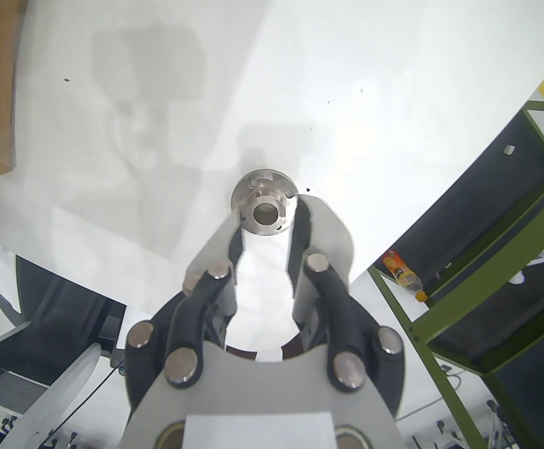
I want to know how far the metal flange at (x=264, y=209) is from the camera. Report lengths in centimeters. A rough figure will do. 16
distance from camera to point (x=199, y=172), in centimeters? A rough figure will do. 17
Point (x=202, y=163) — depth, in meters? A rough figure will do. 0.16
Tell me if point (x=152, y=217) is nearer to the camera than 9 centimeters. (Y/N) N.
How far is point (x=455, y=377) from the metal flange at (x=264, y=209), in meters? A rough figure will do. 2.15
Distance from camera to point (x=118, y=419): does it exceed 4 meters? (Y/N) N.
